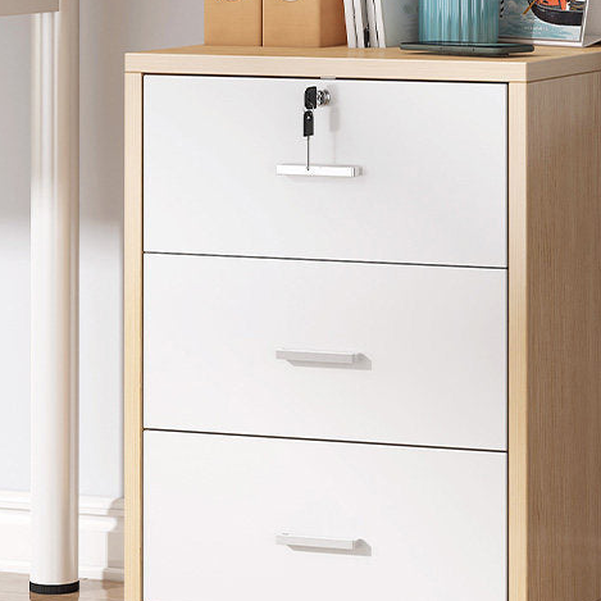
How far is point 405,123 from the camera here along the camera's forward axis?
3.31m

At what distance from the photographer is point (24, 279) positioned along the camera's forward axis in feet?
14.6

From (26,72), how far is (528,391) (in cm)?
134

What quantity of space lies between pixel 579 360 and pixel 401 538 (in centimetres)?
31

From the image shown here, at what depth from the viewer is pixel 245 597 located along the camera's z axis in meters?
3.53

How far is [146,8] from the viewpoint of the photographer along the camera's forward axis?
429cm

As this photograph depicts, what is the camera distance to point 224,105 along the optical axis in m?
3.42

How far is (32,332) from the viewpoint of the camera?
4.16 m

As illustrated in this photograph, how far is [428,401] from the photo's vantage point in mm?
3367

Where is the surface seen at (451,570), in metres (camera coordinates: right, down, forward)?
(0.17, 0.30, 3.39)

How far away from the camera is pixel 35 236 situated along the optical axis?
414 centimetres

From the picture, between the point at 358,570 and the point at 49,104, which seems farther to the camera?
the point at 49,104

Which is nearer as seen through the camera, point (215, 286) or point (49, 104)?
point (215, 286)

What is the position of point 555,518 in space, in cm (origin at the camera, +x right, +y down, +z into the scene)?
(29, 25, 345)

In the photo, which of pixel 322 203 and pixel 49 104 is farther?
pixel 49 104

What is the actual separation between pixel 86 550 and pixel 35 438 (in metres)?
0.28

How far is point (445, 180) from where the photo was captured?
130 inches

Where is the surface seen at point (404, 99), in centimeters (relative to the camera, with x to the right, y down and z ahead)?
(11, -22, 330)

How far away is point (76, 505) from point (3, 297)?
39 centimetres

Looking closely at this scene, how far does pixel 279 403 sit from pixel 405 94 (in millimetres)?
398

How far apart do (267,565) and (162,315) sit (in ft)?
1.03
